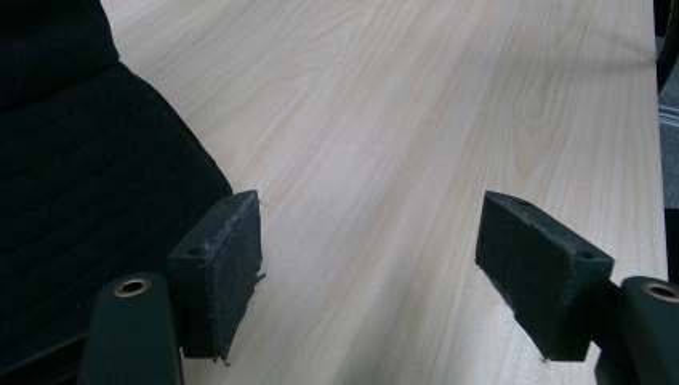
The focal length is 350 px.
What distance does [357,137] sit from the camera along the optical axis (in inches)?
8.92

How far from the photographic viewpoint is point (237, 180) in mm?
210

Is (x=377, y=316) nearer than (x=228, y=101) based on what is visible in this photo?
Yes

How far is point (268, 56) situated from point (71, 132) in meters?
0.206

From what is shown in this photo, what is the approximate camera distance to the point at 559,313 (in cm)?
7.2

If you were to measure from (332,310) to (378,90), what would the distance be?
16.3 cm

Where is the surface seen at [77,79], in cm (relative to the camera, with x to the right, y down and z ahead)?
(-8.2, -3.5, 10.8)

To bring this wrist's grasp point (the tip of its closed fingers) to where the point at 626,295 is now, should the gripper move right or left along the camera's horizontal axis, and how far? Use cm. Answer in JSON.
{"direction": "right", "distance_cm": 4.3}

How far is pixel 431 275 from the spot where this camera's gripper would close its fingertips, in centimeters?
7.2

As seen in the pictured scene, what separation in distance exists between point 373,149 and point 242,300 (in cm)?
14.9

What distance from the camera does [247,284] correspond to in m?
0.092

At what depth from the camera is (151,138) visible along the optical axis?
0.130m

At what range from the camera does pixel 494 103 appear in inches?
9.44

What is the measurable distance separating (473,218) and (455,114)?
0.084 meters

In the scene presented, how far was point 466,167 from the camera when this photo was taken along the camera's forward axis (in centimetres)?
20.7

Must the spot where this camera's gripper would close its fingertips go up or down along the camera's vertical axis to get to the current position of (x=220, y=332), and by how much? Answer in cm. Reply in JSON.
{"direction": "down", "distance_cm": 2.2}

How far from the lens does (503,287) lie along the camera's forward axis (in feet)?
0.304

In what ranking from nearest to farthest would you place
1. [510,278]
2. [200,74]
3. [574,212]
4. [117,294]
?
[117,294] < [510,278] < [574,212] < [200,74]

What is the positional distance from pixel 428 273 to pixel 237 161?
0.435 feet

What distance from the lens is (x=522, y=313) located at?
0.084 meters

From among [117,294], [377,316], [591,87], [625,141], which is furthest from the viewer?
[591,87]

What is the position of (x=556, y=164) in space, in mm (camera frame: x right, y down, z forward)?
(128, -17, 205)

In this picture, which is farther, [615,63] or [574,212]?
[615,63]

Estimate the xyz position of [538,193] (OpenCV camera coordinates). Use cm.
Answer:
(11.1, 0.0, 19.3)

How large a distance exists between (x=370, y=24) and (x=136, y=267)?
27.8cm

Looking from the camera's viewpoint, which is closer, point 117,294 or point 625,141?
point 117,294

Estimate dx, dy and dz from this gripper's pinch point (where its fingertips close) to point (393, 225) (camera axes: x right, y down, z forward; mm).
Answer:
(19, 10, 72)
